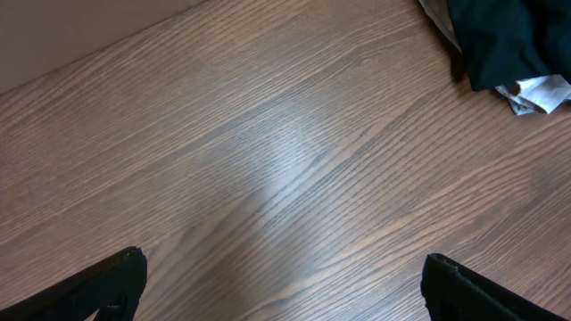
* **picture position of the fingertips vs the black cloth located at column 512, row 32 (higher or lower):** lower
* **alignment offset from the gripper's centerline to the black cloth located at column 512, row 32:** right 26 centimeters, up 6 centimeters
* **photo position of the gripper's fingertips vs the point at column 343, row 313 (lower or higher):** higher
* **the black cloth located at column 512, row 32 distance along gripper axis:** 29 centimeters
